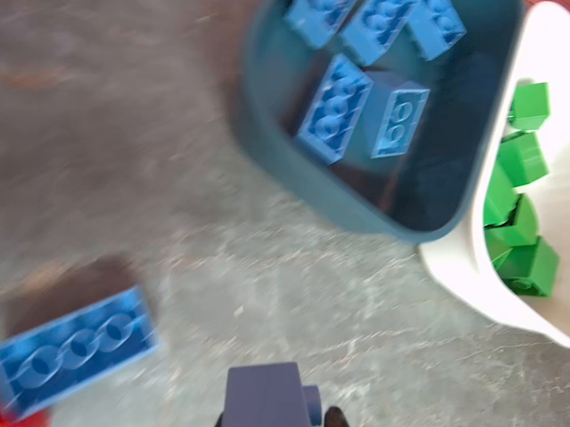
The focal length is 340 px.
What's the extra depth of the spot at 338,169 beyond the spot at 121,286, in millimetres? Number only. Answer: 68
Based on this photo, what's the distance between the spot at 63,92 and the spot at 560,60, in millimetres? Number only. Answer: 406
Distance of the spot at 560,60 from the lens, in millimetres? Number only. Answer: 329
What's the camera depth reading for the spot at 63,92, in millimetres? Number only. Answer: 193
